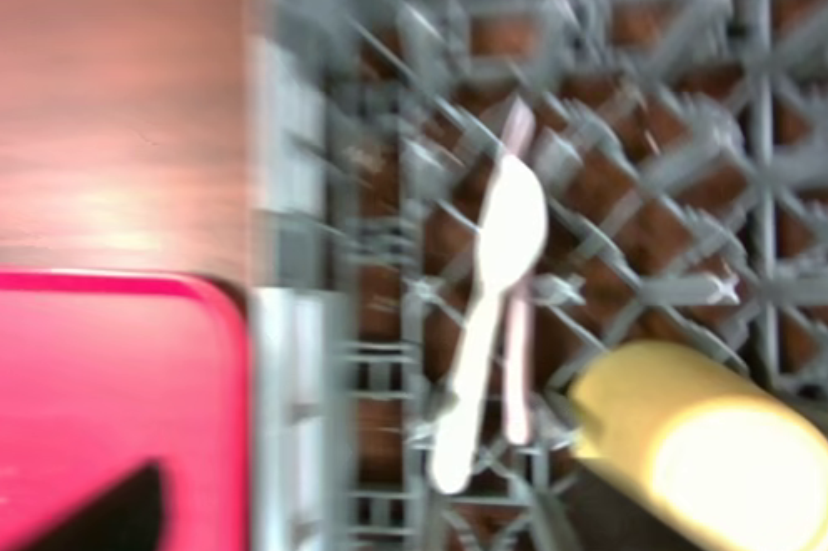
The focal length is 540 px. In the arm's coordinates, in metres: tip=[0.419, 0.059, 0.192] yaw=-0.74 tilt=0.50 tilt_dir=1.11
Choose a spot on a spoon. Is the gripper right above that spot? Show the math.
Spoon: pixel (511, 236)
Going straight down, the gripper lands at: (423, 369)
Error right in the picture ≈ 0.040 m
Error up in the picture ≈ 0.063 m
Picture right, in the arm's axes = (cos(yaw), sin(yaw)) = (cos(-0.74), sin(-0.74)) = (0.738, -0.674)
Picture up, in the arm's axes = (-sin(yaw), cos(yaw)) = (0.674, 0.738)
Move = error right * picture right + error up * picture up = 0.040 * (0.738, -0.674) + 0.063 * (0.674, 0.738) = (0.072, 0.020) m
Goal = tip + move = (0.419, 0.059) + (0.072, 0.020) = (0.491, 0.079) m
Distance to move = sqrt(0.072^2 + 0.020^2) = 0.075 m
Lined up (within 0.02 m)? 0.075 >= 0.02, so no
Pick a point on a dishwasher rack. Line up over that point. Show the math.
Dishwasher rack: pixel (344, 528)
Going straight down, the gripper lands at: (423, 369)
Error right in the picture ≈ -0.039 m
Error up in the picture ≈ -0.082 m
Picture right, in the arm's axes = (cos(yaw), sin(yaw)) = (cos(-0.74), sin(-0.74)) = (0.738, -0.674)
Picture up, in the arm's axes = (-sin(yaw), cos(yaw)) = (0.674, 0.738)
Move = error right * picture right + error up * picture up = -0.039 * (0.738, -0.674) + (-0.082) * (0.674, 0.738) = (-0.084, -0.034) m
Goal = tip + move = (0.419, 0.059) + (-0.084, -0.034) = (0.335, 0.025) m
Distance to move = sqrt((-0.084)^2 + (-0.034)^2) = 0.091 m
Lined up before the move (within 0.02 m)? 0.091 >= 0.02, so no
